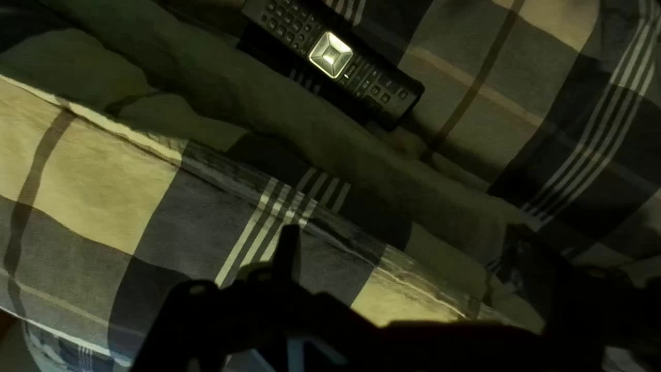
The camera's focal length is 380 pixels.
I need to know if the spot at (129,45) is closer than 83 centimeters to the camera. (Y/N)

Y

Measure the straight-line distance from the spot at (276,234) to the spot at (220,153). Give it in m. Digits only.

0.071

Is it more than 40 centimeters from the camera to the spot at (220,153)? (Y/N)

N

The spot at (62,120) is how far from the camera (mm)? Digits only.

255

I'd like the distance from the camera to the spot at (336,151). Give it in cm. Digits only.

37.0

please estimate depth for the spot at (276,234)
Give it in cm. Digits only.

27.4

